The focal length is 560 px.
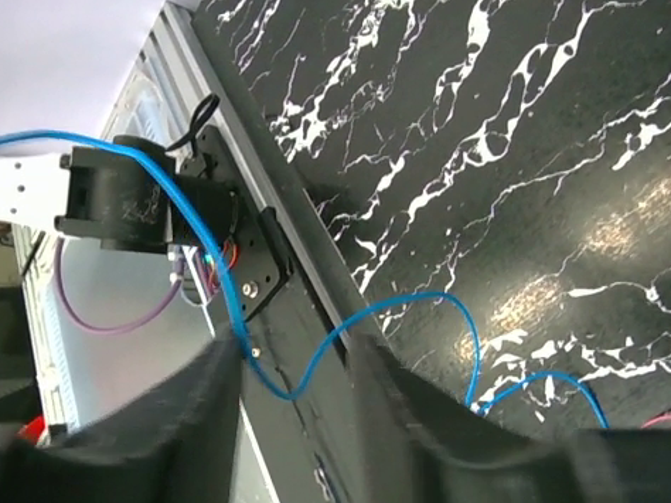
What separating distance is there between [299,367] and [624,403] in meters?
0.233

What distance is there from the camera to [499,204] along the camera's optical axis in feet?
1.097

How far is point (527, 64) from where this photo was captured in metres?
0.330

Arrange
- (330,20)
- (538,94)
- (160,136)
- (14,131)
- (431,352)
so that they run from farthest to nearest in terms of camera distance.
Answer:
(14,131)
(160,136)
(330,20)
(431,352)
(538,94)

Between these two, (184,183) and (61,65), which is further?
(61,65)

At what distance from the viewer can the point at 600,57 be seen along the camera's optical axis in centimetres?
30.2

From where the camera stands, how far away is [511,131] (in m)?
0.333

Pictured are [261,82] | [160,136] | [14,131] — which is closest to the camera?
[261,82]

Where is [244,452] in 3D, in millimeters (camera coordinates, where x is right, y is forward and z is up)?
(-79, 473, -175)

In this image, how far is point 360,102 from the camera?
0.420m

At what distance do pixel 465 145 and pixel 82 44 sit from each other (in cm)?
52.1

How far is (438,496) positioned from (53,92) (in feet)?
2.506

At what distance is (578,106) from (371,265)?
6.48 inches

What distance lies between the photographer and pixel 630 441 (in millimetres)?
34

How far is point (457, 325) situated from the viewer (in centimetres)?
34.6

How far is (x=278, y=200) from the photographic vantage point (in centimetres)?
47.6

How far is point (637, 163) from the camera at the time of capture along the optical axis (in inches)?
11.18

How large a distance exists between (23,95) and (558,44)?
24.71 inches

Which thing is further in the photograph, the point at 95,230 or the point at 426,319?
the point at 95,230

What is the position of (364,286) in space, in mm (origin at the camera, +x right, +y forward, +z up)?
(20, 400, -26)

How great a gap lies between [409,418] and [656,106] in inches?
10.38

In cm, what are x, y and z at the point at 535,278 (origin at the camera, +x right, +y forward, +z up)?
(11.1, 31.4, -1.5)

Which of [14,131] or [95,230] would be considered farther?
[14,131]
